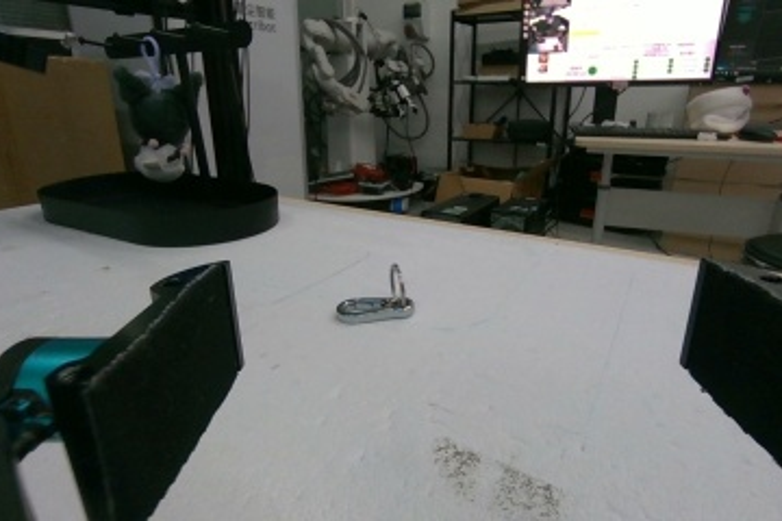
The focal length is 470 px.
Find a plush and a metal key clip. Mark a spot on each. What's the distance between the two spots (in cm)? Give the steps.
Plush: pixel (153, 94), depth ≈ 51.9 cm
Metal key clip: pixel (363, 309), depth ≈ 29.2 cm
Gap in the image plane ≈ 33.4 cm
Depth gap = 51.9 - 29.2 = 22.7 cm
Total distance = sqrt(gap in the image plane^2 + depth gap^2) = sqrt(33.4^2 + 22.7^2) = 40.4 cm
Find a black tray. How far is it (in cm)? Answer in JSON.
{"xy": [200, 215], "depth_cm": 41.7}
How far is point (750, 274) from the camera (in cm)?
7.8
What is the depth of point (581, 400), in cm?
21.4
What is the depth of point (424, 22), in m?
3.223
